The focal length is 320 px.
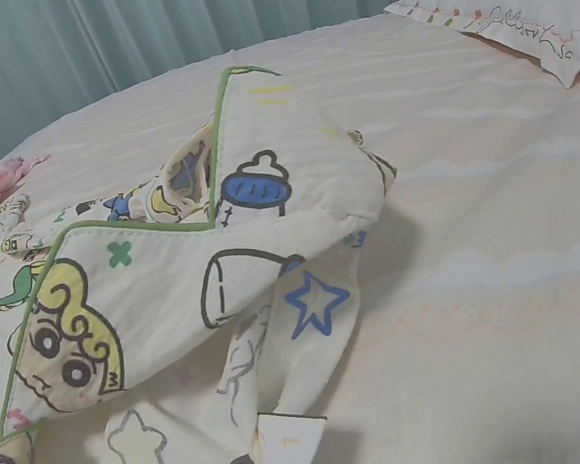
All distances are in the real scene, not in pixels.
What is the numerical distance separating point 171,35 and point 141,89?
57.6cm

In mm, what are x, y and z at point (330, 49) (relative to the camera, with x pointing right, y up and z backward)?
(76, 327, -555)

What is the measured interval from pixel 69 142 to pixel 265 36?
1.02m

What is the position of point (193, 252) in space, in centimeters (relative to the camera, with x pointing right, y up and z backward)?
(-2.9, -0.6, -9.7)

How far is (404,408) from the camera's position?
0.08 meters

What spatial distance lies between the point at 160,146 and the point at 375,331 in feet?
1.01

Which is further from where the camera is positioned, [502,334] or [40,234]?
[40,234]

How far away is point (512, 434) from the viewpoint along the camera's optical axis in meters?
0.07

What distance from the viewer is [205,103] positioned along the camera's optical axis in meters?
0.44

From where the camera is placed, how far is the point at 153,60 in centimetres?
135.6

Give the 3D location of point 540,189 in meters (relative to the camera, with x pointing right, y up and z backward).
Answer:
(0.124, 0.025, -0.141)

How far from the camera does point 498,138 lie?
189mm

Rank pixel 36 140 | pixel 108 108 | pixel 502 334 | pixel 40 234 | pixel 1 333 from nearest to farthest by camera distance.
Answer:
pixel 502 334 → pixel 1 333 → pixel 40 234 → pixel 108 108 → pixel 36 140

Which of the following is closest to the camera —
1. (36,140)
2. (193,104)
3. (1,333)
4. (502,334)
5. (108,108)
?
(502,334)

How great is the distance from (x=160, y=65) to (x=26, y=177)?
3.655 feet

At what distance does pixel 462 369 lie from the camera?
0.09 meters

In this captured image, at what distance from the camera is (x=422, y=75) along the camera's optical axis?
12.68 inches

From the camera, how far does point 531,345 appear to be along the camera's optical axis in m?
0.09

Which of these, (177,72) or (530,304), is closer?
(530,304)

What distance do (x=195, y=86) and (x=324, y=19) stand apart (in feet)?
3.10

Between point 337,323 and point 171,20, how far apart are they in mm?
1585

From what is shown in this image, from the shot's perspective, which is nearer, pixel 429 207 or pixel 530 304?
pixel 530 304

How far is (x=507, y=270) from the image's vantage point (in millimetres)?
111
